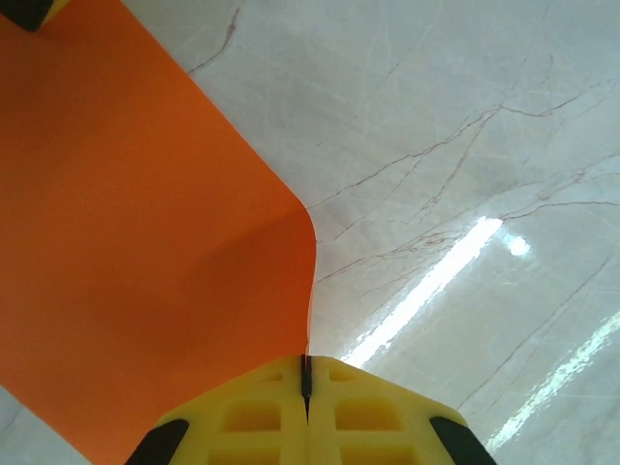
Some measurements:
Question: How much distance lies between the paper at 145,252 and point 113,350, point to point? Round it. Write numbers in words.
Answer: Three centimetres.

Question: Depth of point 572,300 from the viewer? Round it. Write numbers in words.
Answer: Fourteen centimetres.

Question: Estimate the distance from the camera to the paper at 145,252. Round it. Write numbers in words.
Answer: Eleven centimetres.

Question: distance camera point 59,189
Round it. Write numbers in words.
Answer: Eleven centimetres.

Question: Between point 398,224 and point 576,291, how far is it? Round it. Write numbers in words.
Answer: Seven centimetres.

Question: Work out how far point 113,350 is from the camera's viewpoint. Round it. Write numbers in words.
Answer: Twelve centimetres.

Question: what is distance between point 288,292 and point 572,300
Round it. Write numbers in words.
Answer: Ten centimetres.

